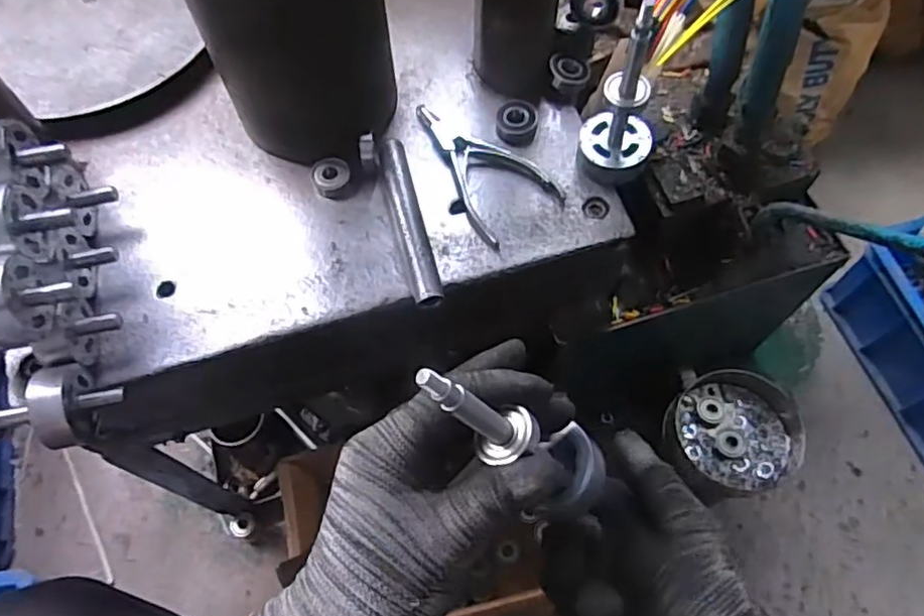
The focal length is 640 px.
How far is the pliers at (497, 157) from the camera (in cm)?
49.9
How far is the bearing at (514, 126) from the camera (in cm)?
51.1
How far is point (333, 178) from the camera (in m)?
0.492
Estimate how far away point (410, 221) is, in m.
0.466
